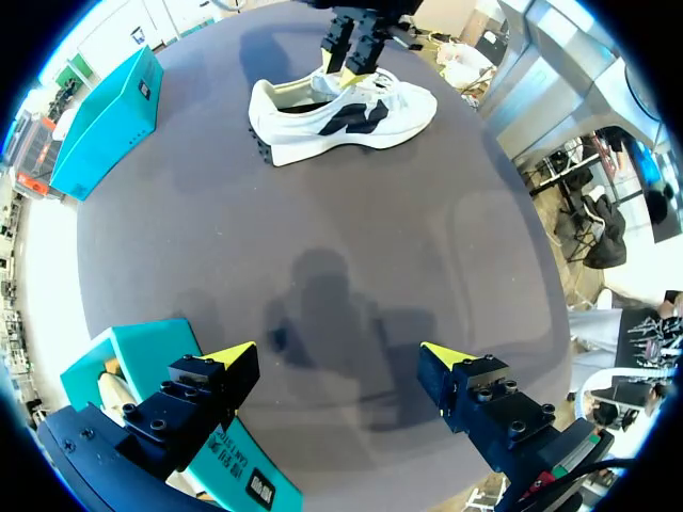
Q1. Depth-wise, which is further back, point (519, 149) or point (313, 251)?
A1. Point (519, 149)

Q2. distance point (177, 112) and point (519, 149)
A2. 99.6 centimetres

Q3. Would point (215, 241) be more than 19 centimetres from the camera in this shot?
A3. Yes

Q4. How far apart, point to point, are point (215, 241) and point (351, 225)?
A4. 18.9 centimetres

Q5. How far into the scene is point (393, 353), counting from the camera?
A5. 27.1 centimetres

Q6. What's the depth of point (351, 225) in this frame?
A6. 29.1 centimetres

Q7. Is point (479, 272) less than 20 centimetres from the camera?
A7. No

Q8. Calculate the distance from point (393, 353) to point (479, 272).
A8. 17.6 centimetres

